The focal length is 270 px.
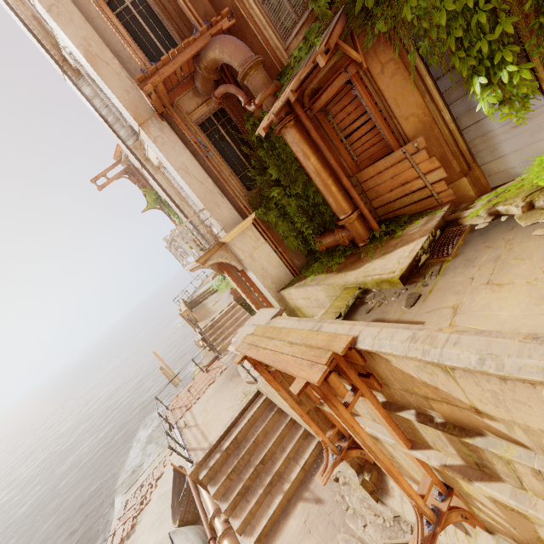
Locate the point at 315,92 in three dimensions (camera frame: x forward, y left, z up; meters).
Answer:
(6.66, -1.07, 4.40)

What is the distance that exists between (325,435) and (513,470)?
2986 millimetres

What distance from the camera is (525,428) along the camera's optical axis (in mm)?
1910

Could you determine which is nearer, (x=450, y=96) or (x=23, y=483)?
(x=450, y=96)

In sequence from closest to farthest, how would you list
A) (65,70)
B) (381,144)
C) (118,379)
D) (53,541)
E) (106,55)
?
1. (381,144)
2. (106,55)
3. (65,70)
4. (53,541)
5. (118,379)

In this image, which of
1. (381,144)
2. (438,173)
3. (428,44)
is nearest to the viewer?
(428,44)

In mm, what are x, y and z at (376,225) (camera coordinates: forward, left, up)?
(6996, -2678, 1192)

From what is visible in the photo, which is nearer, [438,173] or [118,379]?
[438,173]

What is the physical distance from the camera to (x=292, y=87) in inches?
201

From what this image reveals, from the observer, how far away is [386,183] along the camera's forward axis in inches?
265

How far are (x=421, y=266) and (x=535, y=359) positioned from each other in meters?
3.82

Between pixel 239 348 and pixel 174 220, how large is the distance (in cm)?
2163

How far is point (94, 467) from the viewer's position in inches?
1265

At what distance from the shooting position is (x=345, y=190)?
766cm

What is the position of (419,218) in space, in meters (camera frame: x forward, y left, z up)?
(6.43, -3.49, 1.28)

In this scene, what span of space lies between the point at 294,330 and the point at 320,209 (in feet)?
17.2

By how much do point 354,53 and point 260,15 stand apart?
2891 mm

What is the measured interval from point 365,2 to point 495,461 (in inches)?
267

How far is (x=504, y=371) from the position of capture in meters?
1.63

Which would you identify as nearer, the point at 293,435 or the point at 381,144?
the point at 381,144

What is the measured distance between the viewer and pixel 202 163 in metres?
8.20

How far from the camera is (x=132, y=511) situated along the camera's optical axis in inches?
685

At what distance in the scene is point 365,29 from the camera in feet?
16.9
